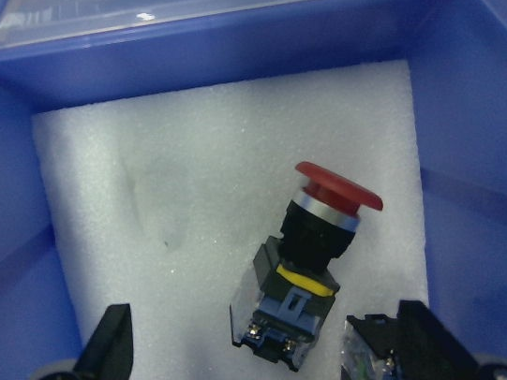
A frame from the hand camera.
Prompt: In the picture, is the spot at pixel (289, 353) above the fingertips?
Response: no

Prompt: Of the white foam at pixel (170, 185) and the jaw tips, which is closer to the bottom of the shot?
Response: the jaw tips

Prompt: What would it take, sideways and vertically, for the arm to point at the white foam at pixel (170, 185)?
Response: left 39 mm; up 39 mm

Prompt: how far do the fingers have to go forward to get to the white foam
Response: 46 mm

